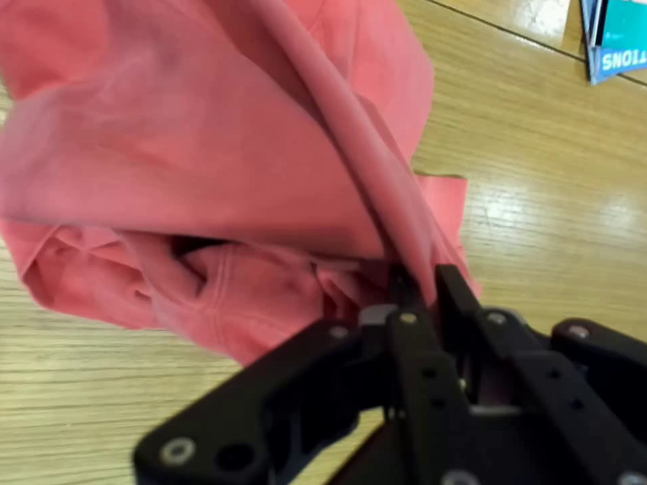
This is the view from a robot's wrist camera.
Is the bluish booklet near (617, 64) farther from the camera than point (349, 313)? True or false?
True.

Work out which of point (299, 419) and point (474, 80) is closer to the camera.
point (299, 419)

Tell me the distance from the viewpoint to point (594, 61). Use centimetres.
51.7

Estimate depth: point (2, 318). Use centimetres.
37.6

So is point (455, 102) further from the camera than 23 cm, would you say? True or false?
True.

